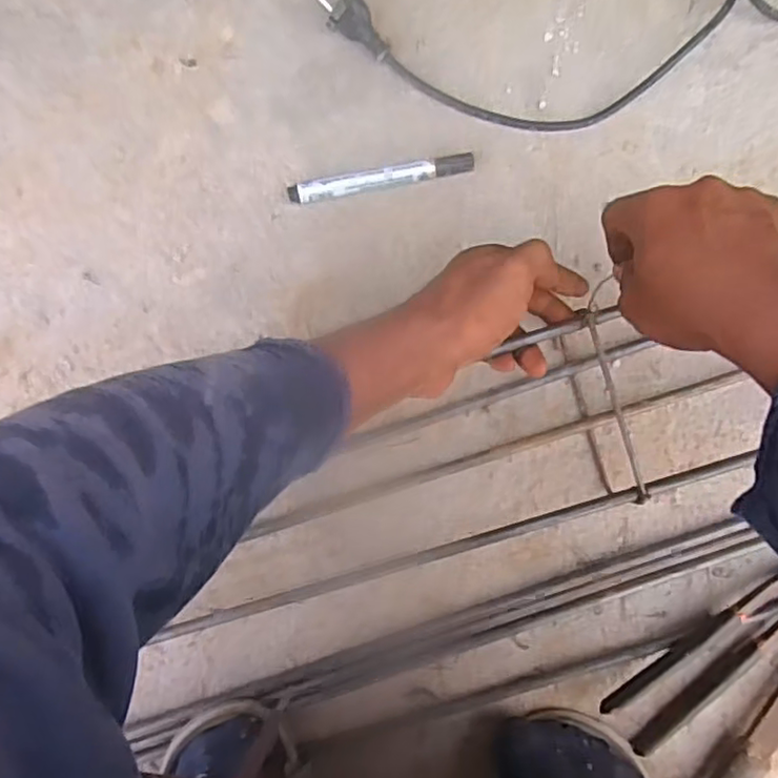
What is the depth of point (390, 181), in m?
0.51
